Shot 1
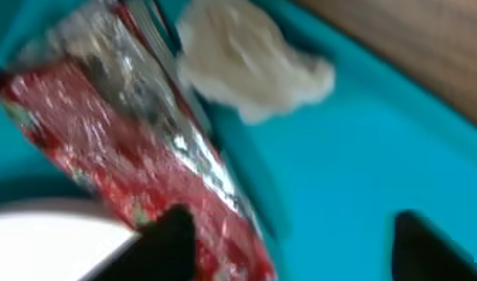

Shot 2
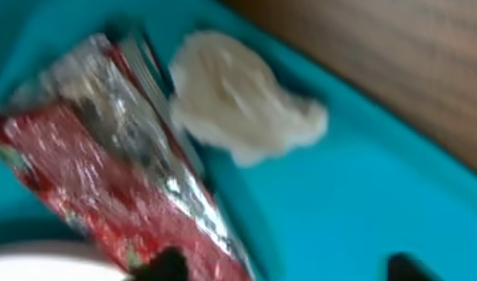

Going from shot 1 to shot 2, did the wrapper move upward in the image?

No.

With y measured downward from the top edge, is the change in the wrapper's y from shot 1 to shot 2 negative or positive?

Positive.

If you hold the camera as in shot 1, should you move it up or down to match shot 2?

Up.

